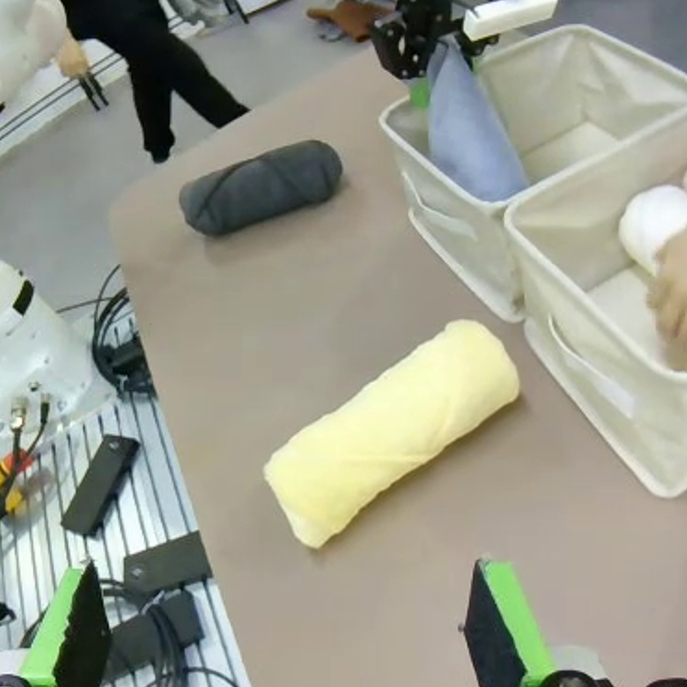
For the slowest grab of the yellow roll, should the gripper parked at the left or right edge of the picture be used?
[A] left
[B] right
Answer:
A
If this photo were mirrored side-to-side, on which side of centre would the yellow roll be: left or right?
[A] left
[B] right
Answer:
A
